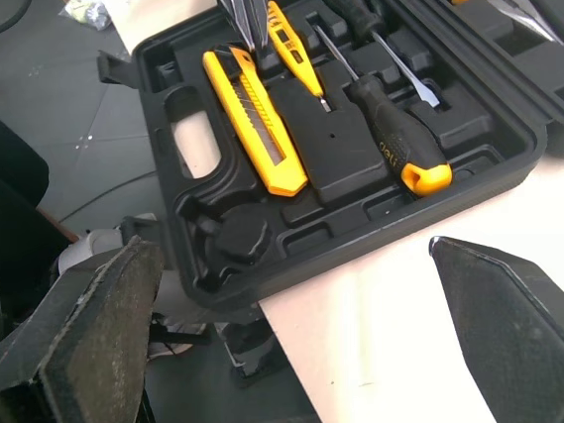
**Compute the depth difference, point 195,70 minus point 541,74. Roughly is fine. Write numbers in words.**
Eight centimetres.

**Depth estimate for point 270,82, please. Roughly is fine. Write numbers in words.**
Twenty-seven centimetres.

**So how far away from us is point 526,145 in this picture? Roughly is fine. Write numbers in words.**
Nineteen centimetres.

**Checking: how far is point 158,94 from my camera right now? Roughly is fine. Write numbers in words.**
Twenty-seven centimetres.

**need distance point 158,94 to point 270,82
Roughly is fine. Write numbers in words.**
Eight centimetres.

